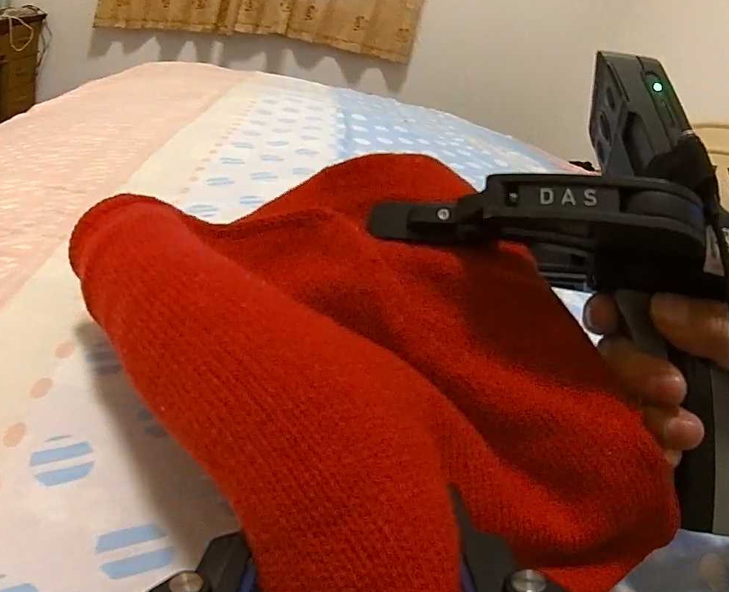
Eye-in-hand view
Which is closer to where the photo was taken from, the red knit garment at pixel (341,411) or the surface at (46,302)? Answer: red knit garment at pixel (341,411)
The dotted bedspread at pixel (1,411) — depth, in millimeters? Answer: 157
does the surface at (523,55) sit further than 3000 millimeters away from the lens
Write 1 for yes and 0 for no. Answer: 0
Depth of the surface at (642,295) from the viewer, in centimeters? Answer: 14.6
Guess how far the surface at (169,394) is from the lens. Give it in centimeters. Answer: 10.4
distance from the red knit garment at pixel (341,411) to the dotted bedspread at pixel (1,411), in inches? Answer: 7.0
